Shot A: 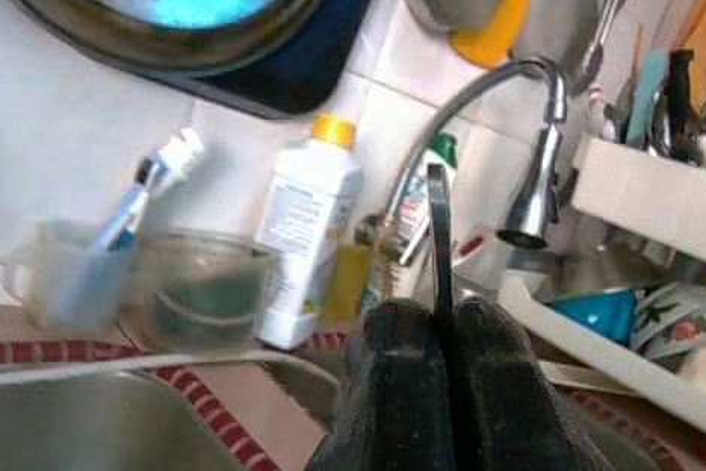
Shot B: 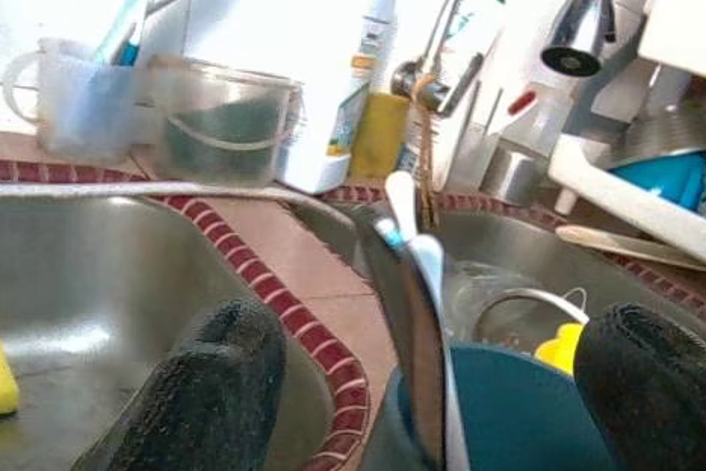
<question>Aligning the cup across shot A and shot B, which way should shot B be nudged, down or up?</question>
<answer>down</answer>
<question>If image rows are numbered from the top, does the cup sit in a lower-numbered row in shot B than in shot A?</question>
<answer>yes</answer>
